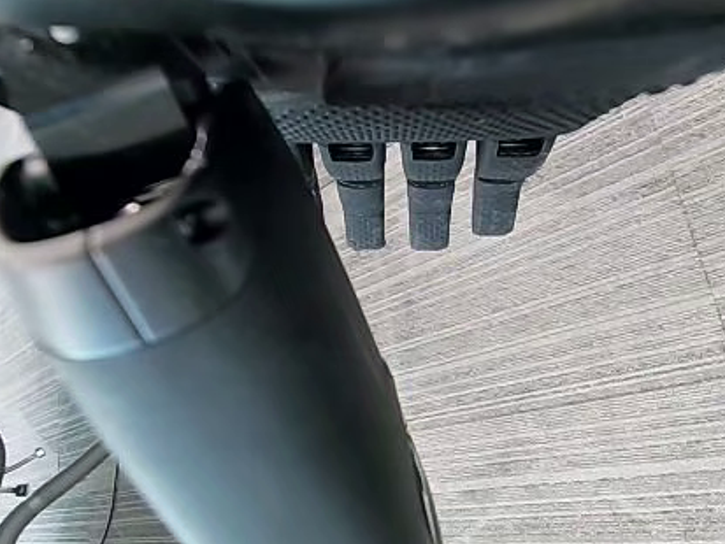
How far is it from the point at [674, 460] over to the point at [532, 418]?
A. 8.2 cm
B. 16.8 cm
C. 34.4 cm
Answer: B
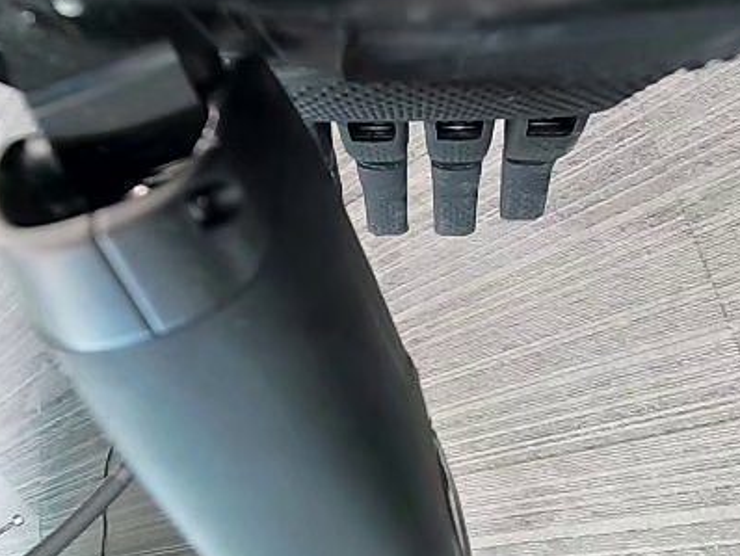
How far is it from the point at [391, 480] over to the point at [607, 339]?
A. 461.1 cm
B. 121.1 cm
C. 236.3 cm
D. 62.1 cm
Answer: D
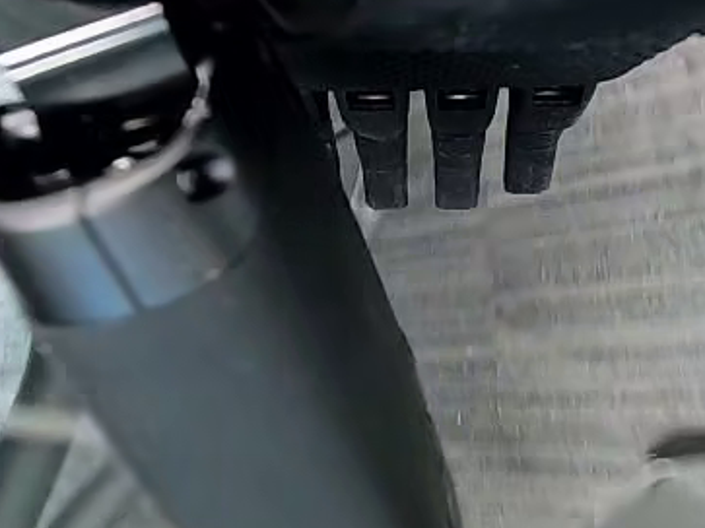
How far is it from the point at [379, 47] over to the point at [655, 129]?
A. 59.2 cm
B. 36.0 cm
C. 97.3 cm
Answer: A
